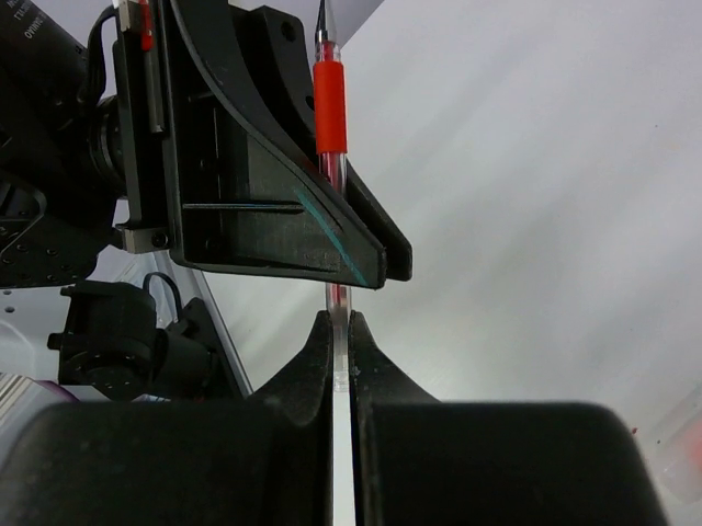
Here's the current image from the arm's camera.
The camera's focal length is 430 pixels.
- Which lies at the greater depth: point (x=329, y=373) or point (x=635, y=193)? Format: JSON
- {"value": "point (x=635, y=193)"}
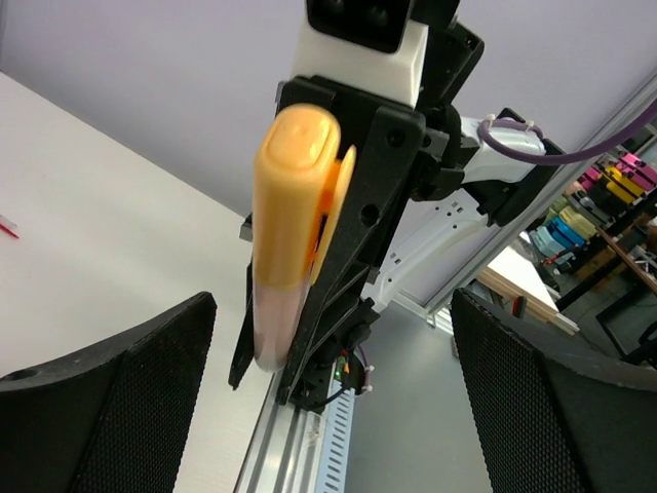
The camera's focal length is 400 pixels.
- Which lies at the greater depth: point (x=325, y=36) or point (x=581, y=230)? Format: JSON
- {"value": "point (x=581, y=230)"}
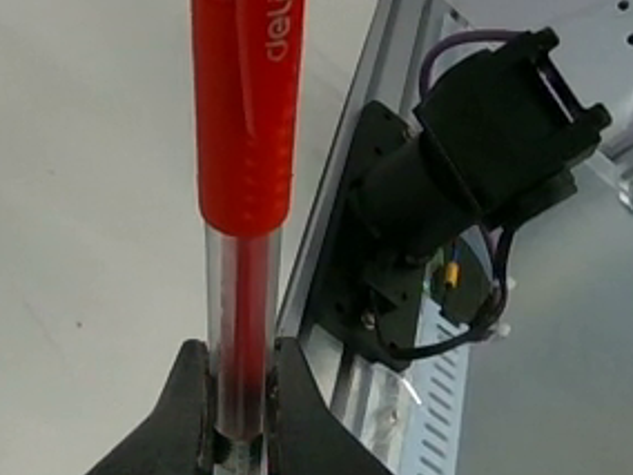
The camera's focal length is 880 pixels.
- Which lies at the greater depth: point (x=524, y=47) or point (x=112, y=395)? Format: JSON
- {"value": "point (x=524, y=47)"}
